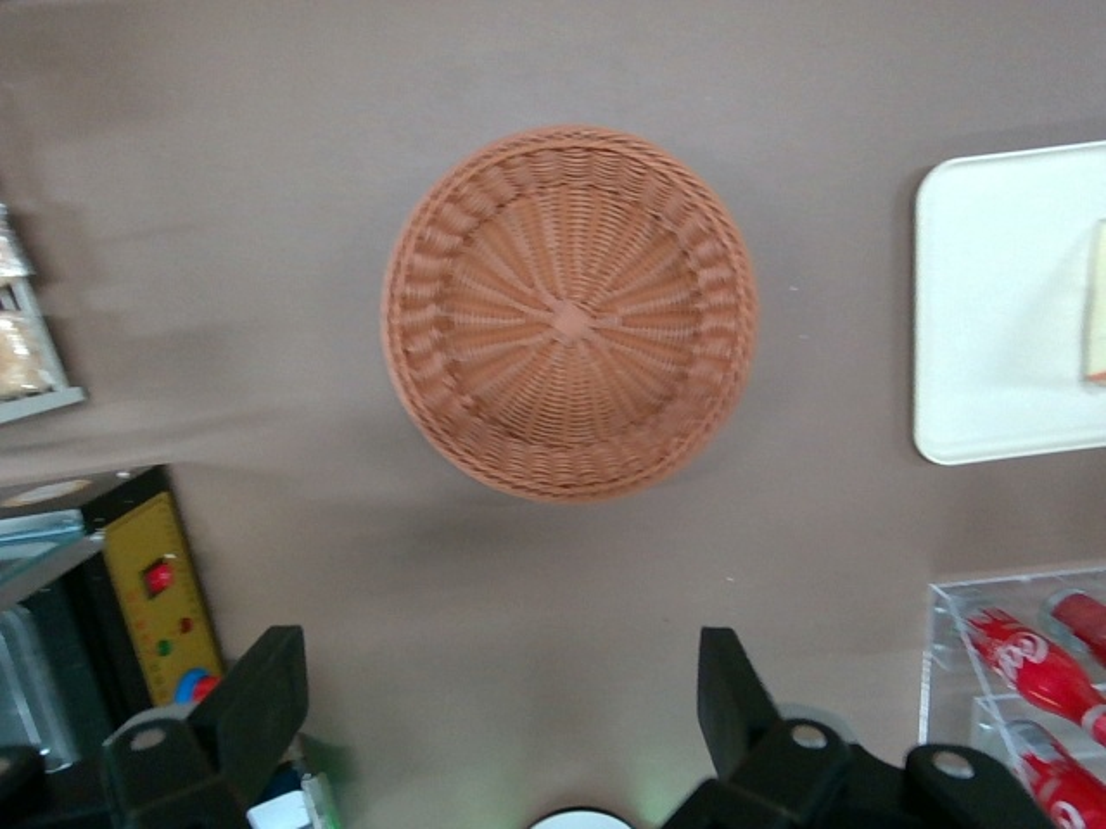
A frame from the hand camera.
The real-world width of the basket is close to 29.1 centimeters.
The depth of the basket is 56.4 centimeters.
